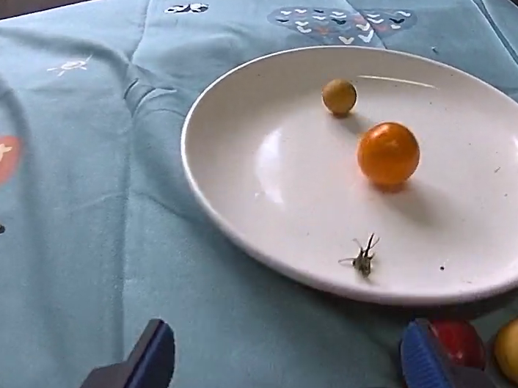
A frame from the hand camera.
<question>Suppose another picture is butted against this photo's right edge. Is the little yellow fruit at [340, 96] nearer that shared border than the opposite edge? Format: JSON</question>
<answer>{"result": "yes"}</answer>
<question>If the camera pans left, will the small orange at [387, 152] drift toward the middle of the frame? Format: JSON</question>
<answer>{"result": "no"}</answer>
